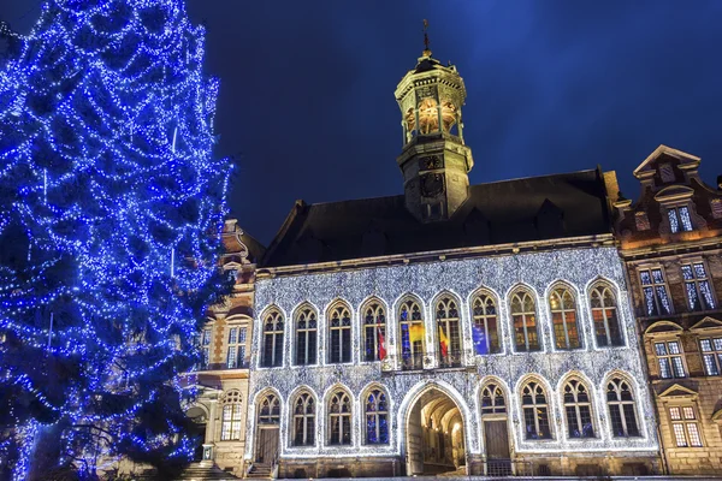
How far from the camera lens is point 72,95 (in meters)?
12.1

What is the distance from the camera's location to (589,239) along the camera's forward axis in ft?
79.6

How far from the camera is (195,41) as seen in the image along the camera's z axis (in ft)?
53.5

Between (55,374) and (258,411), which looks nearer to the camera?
(55,374)

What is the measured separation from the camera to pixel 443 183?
29281 millimetres

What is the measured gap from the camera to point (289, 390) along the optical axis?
2566cm

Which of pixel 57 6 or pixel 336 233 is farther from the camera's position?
pixel 336 233

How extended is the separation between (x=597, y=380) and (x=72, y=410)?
62.2 feet

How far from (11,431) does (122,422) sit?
7.47 ft

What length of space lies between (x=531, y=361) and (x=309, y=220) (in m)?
14.1

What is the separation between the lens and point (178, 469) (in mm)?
12797

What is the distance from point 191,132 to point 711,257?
2042 centimetres

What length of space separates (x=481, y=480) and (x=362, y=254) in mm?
11607

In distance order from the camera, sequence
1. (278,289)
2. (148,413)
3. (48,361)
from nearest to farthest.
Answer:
(48,361), (148,413), (278,289)

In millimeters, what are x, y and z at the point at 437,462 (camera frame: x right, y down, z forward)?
(3781, 10985, 27812)

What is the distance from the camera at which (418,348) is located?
25.2m

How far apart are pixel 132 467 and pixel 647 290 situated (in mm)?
23338

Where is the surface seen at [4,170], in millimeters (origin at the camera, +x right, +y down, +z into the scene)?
(-6848, -1351, 10789)

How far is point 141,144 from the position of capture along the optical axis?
14000mm

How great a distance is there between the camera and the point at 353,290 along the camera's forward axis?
2658 cm

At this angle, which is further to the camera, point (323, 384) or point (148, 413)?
point (323, 384)

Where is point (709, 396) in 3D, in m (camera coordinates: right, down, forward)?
(13.01, 5.82, 21.00)

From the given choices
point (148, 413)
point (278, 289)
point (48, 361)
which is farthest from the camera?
point (278, 289)
